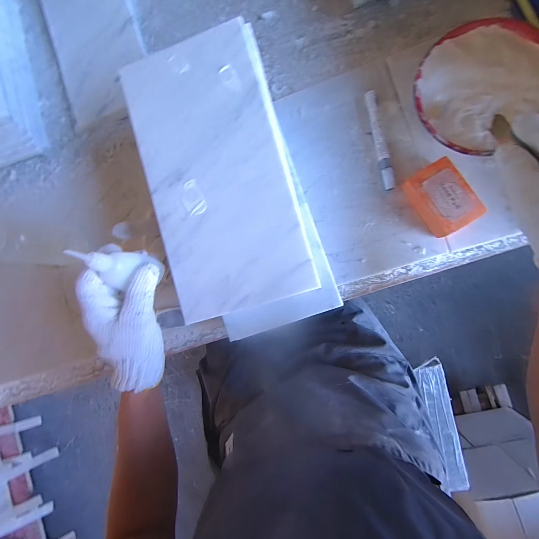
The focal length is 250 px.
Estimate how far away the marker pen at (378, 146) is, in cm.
37.1
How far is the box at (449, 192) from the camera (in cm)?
34.9
